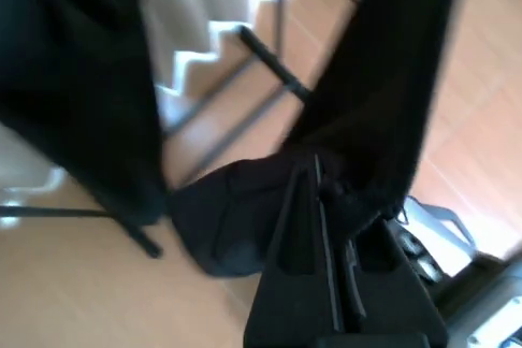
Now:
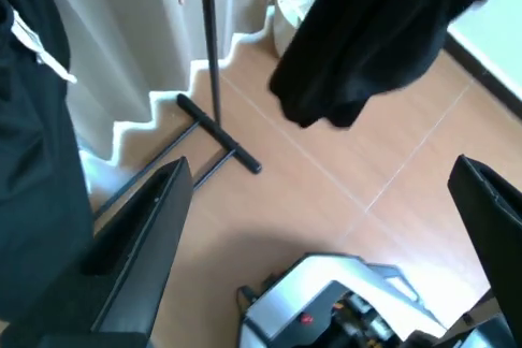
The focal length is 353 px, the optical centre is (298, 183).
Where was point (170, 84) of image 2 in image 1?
[230, 13]
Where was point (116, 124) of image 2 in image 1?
[178, 52]
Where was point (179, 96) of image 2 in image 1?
[243, 28]
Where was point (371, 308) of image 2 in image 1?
[423, 249]
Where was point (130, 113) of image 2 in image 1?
[194, 42]
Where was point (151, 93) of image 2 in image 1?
[212, 23]
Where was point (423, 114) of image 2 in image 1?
[497, 56]
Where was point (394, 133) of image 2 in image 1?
[462, 76]
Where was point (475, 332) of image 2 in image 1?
out of view
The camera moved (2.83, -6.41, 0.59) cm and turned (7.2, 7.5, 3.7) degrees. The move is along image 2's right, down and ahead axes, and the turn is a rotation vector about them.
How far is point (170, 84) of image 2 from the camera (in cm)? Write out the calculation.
Same point in image 1: (230, 13)
Lens distortion: small
Corrected for the turn = (230, 13) rotated by (-7.2, -7.5, -3.7) degrees = (176, 66)
Parallax in y = 66 - 84 = -18 px
Pixels from centre = 66 - 183 = -117 px
Depth = (focal length · move down - pixels from centre · move ahead) / parallax = (353 · (-6.41) - (-117) · 0.59) / (-18) = (-2262.73 - (-69.03)) / (-18) = -2193.7 / (-18) = 121.9 cm
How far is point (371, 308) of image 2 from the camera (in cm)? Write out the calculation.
Same point in image 1: (423, 249)
Lens distortion: small
Corrected for the turn = (423, 249) rotated by (-7.2, -7.5, -3.7) degrees = (381, 286)
Parallax in y = 286 - 308 = -22 px
Pixels from centre = 286 - 183 = 103 px
Depth = (focal length · move down - pixels from centre · move ahead) / parallax = (353 · (-6.41) - 103 · 0.59) / (-22) = (-2262.73 - 60.77) / (-22) = -2323.5 / (-22) = 105.6 cm
